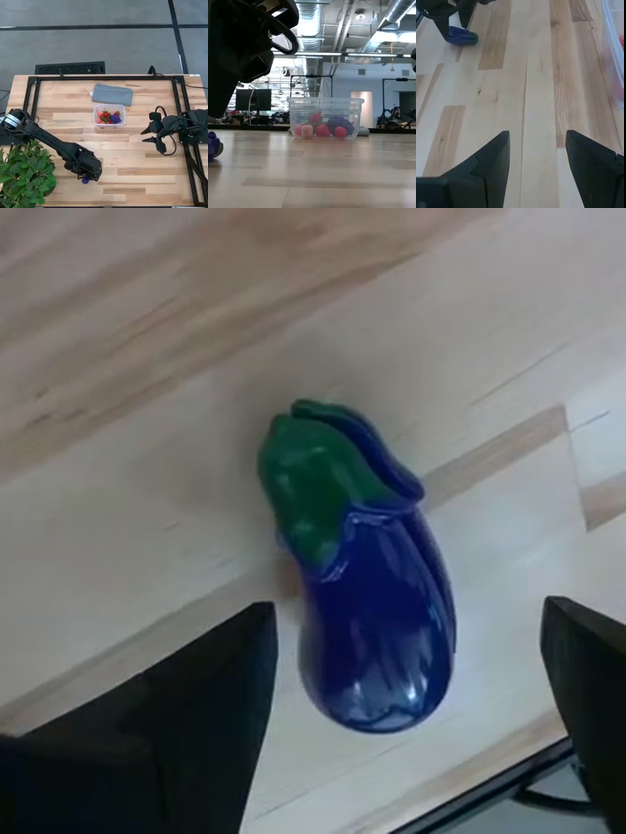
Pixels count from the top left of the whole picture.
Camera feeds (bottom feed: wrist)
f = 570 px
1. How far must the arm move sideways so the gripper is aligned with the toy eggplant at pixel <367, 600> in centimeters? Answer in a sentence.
The lateral move that lines the hand up with the toy eggplant at pixel <367, 600> is 0.8 cm left.
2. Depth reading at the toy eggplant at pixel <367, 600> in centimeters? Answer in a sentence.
The toy eggplant at pixel <367, 600> has a depth from the camera of 10.6 cm.
